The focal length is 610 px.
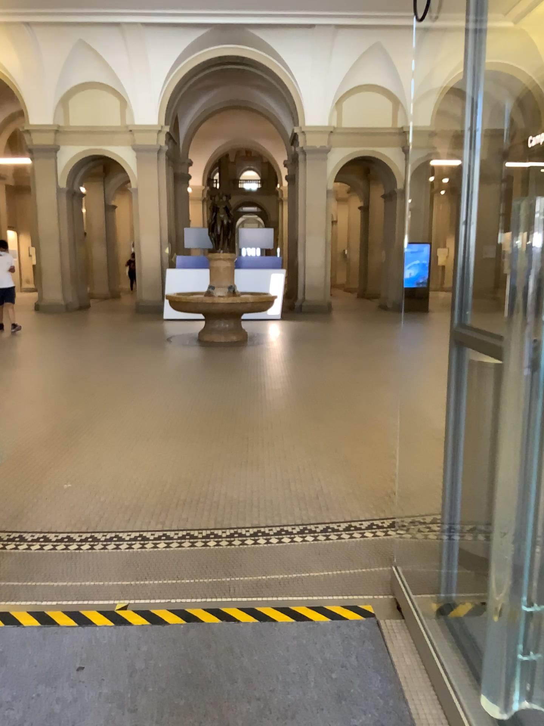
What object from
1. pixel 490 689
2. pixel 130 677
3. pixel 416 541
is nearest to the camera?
pixel 490 689

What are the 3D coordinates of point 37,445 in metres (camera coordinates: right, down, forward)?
(-1.76, 0.63, 4.53)

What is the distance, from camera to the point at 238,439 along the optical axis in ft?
15.6

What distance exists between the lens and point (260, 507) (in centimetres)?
349

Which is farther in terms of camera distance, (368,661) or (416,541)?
(416,541)

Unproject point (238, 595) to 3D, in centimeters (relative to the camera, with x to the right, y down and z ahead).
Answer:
(-15, 100, 259)

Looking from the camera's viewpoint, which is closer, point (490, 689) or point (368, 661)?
point (490, 689)

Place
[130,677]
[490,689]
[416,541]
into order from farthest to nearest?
1. [416,541]
2. [130,677]
3. [490,689]

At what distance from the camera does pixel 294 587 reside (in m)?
2.65

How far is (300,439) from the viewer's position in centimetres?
475

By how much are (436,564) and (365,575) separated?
1.16 ft

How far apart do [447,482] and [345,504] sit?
3.86 ft

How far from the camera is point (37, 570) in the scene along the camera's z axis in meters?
2.81

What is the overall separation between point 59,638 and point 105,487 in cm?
150

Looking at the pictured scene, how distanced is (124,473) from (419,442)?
87.2 inches

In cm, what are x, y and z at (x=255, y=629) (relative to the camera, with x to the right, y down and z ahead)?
(-7, 104, 235)

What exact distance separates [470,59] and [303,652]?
7.27 feet

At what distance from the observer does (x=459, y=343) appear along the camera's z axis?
225 cm

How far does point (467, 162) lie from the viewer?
2.15m

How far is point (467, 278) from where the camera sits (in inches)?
88.3

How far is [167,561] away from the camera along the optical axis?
288 centimetres

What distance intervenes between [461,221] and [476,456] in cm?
175
